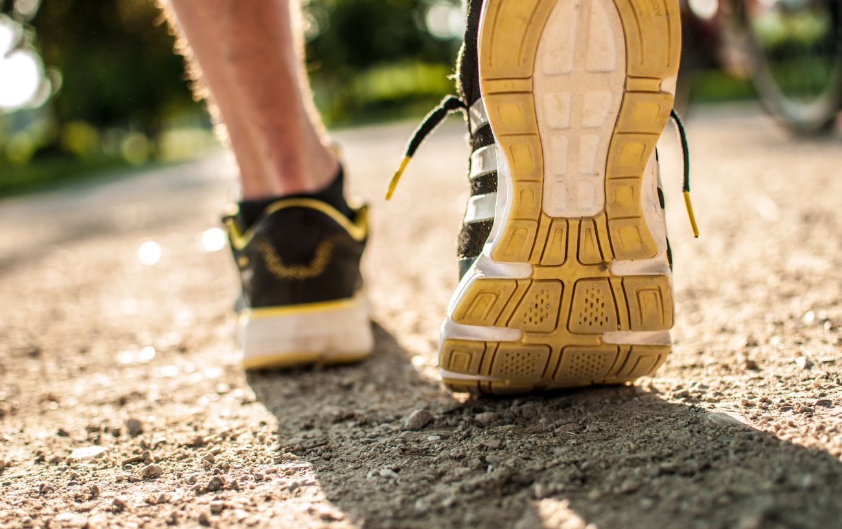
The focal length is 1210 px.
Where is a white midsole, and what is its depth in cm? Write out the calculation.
Location: (306, 333)
Edge pixels: (238, 336), (370, 327)
Apparent span = √((370 - 238)² + (336 - 327)²) = 132 px
True span ≈ 7.7 cm
Distance from the camera = focal length × true span / apparent span = 1210 × 7.7 / 132 = 70.6 cm
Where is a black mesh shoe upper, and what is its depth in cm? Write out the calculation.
Location: (298, 254)
Edge pixels: (236, 262), (364, 243)
Apparent span = √((364 - 236)² + (262 - 243)²) = 129 px
True span ≈ 7.5 cm
Distance from the camera = focal length × true span / apparent span = 1210 × 7.5 / 129 = 70.3 cm
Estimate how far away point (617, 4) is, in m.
0.539
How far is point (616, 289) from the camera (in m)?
0.562
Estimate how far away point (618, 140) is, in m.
0.553
